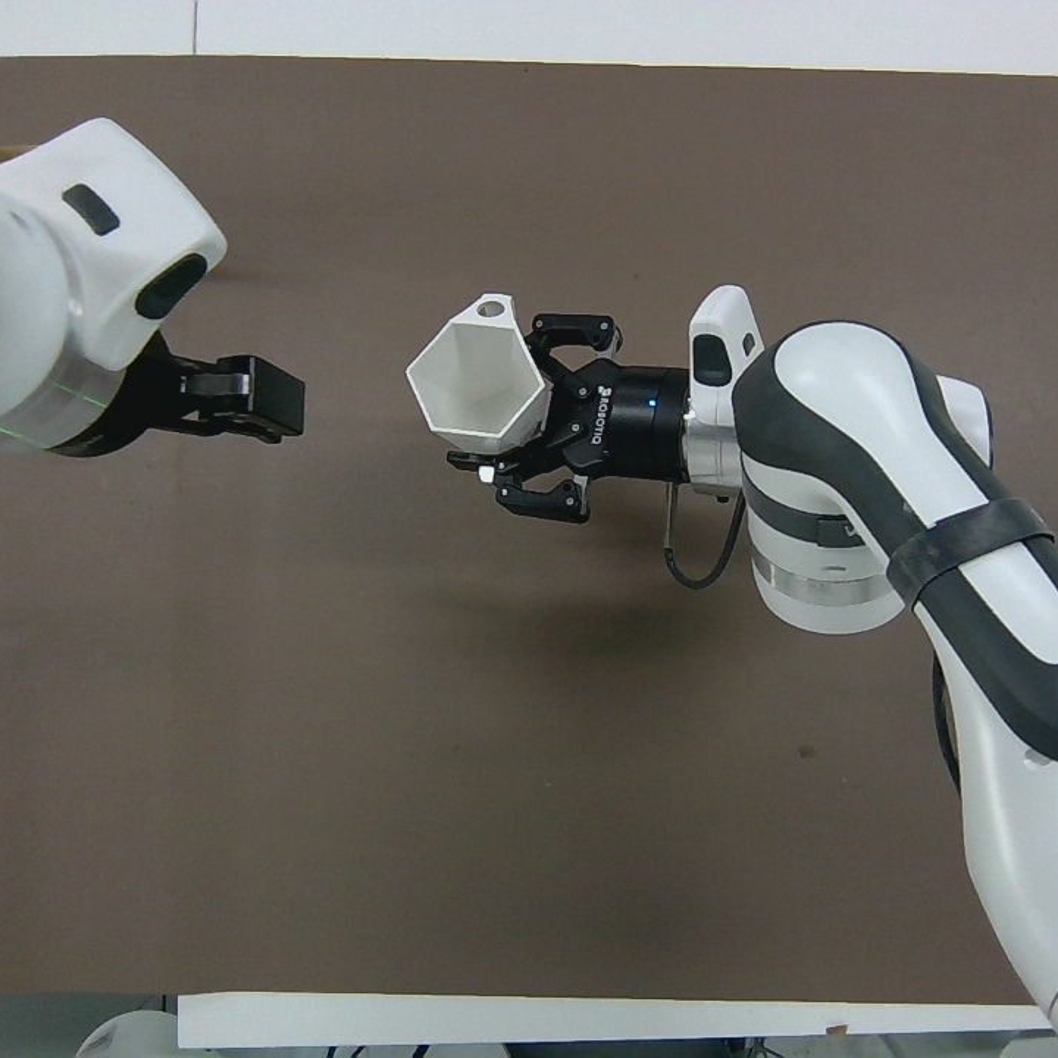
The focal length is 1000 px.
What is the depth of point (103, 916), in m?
0.814
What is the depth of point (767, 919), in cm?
82.3
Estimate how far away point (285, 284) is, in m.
0.873
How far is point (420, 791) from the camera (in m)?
0.839
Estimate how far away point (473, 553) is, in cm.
84.8
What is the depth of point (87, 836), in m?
0.818
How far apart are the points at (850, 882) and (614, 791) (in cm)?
20.9
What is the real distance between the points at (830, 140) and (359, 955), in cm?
79.9
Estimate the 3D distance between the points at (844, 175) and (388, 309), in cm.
41.6
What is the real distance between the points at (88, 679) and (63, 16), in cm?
58.6
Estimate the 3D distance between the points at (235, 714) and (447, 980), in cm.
28.0
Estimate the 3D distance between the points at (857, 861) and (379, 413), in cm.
55.3
